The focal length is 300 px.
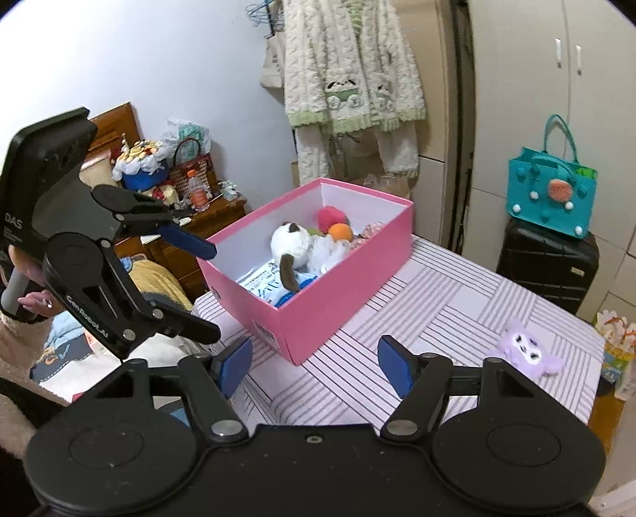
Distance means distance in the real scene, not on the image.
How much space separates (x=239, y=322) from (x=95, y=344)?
585mm

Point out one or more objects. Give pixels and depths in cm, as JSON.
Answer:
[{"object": "purple plush", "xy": [529, 350], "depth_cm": 27.3}, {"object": "pink box", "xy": [330, 302], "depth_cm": 34.7}]

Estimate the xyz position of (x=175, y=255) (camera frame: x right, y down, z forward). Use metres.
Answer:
(-0.540, -0.081, 1.074)

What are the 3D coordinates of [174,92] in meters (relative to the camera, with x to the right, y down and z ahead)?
(-0.624, -0.820, 1.033)

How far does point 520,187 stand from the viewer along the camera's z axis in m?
0.691

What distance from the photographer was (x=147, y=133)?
105.6cm

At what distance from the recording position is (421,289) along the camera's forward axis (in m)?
0.428

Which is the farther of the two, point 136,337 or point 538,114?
point 538,114

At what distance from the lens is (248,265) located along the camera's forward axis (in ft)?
1.596

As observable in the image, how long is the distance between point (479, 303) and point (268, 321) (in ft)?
0.994

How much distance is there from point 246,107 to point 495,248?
4.301 feet

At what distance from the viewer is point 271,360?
0.368m

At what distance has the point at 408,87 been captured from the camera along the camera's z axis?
2.941 feet

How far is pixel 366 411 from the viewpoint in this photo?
0.976 feet

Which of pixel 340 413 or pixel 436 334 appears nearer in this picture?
pixel 340 413

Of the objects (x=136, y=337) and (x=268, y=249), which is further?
(x=268, y=249)

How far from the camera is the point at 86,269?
0.133 meters

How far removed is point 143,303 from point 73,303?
0.043m
